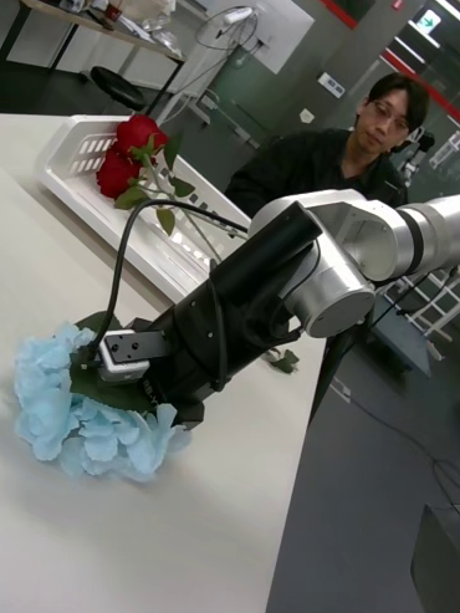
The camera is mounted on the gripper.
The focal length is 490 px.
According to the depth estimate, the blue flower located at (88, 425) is 421 millimeters from the camera.
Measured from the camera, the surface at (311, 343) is 998 millimeters away.
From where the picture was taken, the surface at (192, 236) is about 932 millimeters away.
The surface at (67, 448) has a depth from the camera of 432 millimeters.
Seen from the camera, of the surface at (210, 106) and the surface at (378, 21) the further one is the surface at (210, 106).
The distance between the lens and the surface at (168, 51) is 2809 millimeters.
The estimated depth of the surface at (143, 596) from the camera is 403 millimeters.
